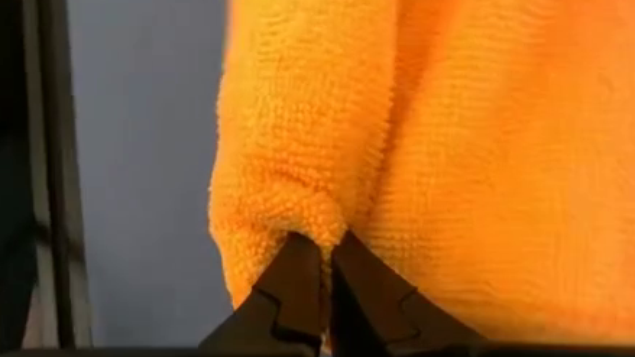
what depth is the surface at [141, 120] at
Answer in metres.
0.136

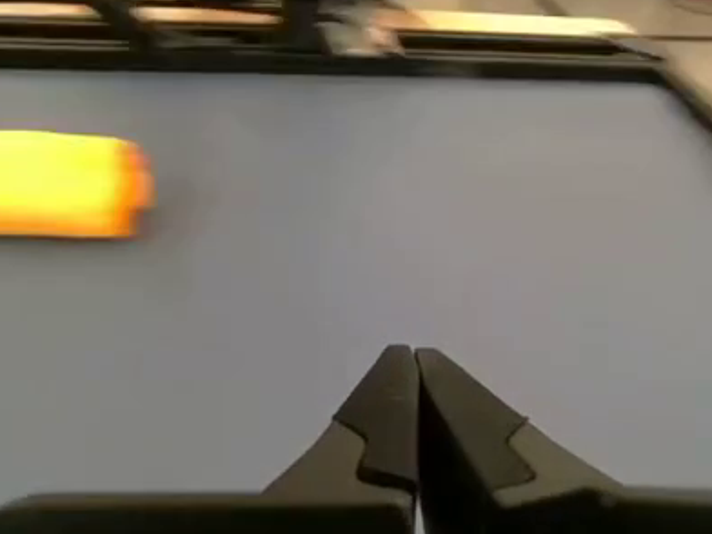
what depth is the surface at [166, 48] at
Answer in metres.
0.582

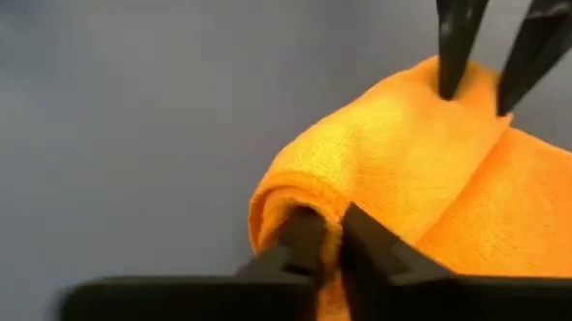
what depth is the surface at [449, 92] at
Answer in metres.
0.165

